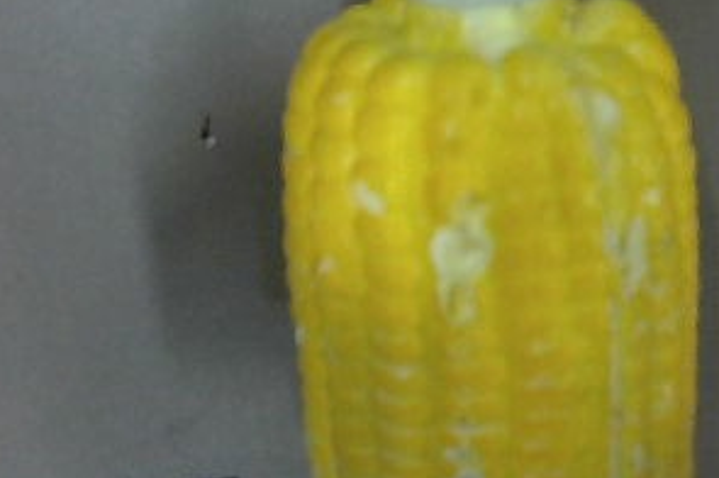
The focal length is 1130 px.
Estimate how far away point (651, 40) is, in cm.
13.4
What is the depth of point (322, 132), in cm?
12.5
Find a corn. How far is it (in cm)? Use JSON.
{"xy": [493, 167], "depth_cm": 11.7}
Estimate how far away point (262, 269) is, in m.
0.17
